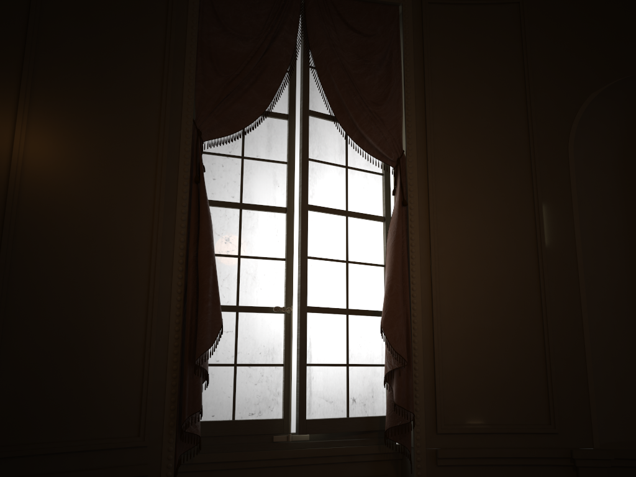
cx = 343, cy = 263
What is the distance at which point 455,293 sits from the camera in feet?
10.9

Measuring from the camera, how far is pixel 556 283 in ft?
10.9

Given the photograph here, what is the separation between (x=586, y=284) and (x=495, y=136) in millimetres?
1095

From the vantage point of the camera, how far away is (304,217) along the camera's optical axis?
10.8ft

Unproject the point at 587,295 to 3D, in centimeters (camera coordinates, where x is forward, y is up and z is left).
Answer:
(345, -20, -153)

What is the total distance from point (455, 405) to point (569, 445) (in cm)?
67

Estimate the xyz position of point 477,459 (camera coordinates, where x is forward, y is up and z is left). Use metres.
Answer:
(3.11, -1.11, -0.76)

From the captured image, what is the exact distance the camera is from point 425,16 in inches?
144

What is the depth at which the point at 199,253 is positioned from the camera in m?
2.82

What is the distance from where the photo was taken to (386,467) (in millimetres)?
3316

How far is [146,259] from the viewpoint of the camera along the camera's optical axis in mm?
2780

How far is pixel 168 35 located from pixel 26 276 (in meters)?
1.51

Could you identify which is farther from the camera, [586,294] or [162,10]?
[586,294]

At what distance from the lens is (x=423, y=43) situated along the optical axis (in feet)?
11.8

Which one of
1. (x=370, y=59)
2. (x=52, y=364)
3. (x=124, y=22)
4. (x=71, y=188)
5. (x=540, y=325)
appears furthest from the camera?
(x=370, y=59)

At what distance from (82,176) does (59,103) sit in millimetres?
360

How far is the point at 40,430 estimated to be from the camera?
2.38 meters

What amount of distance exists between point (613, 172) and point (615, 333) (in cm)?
110

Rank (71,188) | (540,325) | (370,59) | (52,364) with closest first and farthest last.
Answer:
(52,364) < (71,188) < (540,325) < (370,59)

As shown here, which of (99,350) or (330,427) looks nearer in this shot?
(99,350)

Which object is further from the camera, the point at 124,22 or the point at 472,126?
the point at 472,126

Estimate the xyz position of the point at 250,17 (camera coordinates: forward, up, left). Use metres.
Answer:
(3.33, 1.49, 0.56)

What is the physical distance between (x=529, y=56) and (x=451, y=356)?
6.62 feet
